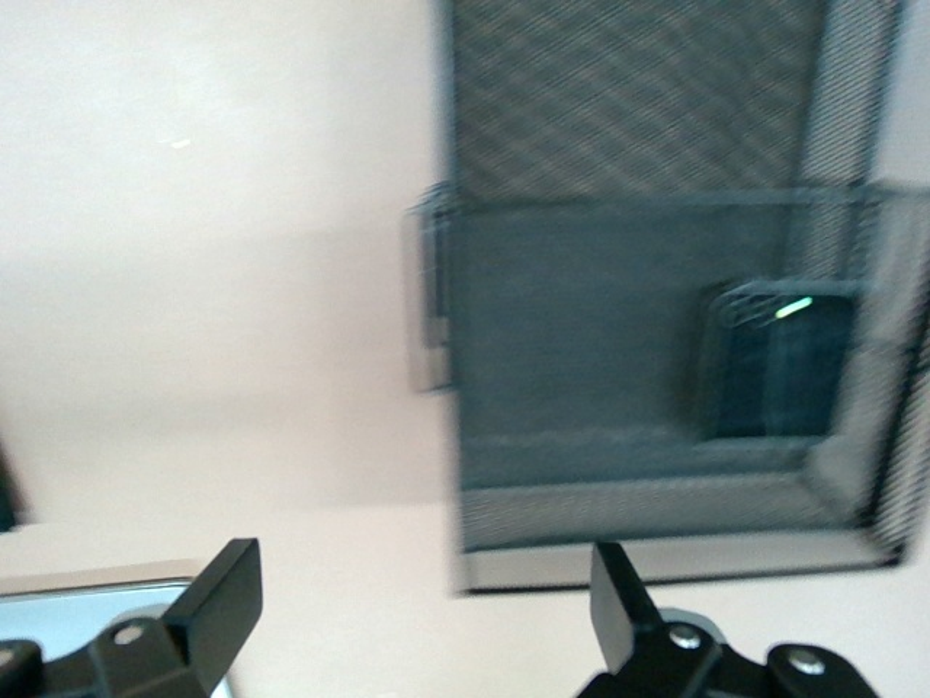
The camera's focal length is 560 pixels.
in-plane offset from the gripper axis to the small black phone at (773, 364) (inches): right: 6.3 and up: 1.6
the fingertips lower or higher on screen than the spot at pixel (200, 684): higher
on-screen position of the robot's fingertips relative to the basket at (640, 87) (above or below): below
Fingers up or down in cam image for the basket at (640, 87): up
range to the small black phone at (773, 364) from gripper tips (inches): 7.9
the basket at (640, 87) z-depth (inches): 13.9
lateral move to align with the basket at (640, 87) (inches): right: 4.8
